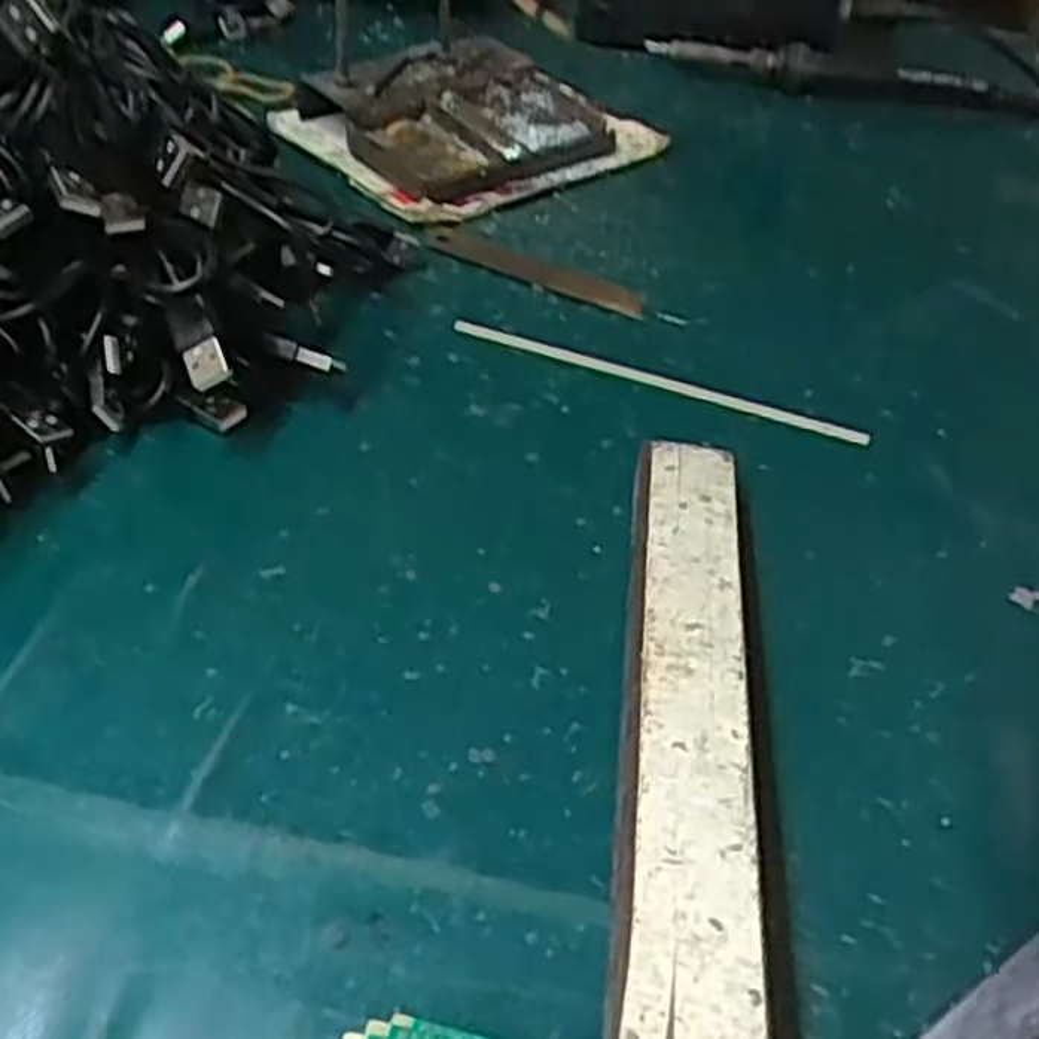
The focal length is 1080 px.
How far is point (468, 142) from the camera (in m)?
0.480
